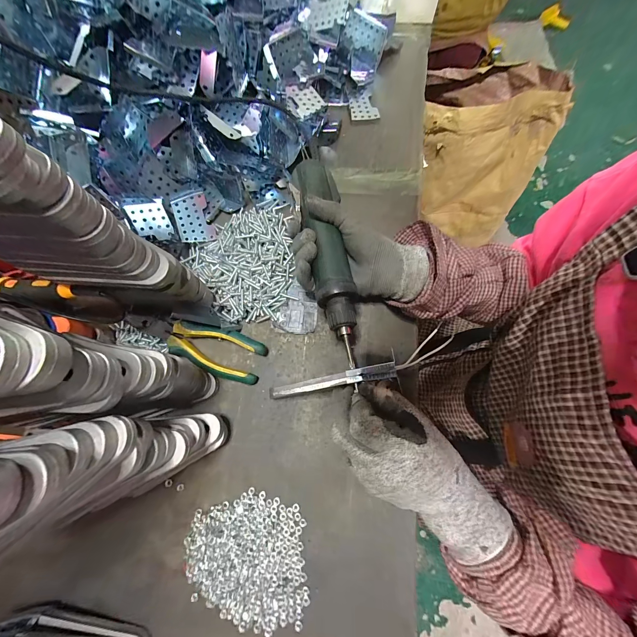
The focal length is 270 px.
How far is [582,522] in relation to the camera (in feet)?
0.762

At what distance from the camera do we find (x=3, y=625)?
23.5 centimetres

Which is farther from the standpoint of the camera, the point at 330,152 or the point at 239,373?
the point at 330,152

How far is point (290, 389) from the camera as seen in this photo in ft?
0.893

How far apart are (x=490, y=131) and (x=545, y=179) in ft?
3.462

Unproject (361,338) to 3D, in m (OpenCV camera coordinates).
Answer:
(0.052, 0.024, 0.325)

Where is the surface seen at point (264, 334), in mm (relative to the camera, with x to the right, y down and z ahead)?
(-67, 19, 331)

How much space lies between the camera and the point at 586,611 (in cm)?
20.9

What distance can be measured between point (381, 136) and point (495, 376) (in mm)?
379

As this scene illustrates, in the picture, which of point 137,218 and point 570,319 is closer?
point 570,319

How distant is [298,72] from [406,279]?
1.155 feet

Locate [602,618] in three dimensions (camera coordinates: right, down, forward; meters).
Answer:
(0.216, 0.228, 0.206)

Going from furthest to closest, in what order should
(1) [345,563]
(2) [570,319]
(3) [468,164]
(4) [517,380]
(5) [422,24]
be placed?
(3) [468,164]
(5) [422,24]
(4) [517,380]
(1) [345,563]
(2) [570,319]

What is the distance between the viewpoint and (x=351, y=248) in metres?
0.292

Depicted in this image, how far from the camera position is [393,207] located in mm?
373

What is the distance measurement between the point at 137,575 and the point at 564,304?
0.474 metres

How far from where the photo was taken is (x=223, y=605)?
249 millimetres

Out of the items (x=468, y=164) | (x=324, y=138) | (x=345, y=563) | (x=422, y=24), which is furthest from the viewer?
(x=468, y=164)

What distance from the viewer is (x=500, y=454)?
330 millimetres

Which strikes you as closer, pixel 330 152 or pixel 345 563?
pixel 345 563

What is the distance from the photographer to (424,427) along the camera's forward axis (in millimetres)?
221

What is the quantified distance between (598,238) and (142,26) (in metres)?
0.517

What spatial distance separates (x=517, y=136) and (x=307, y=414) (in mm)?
715
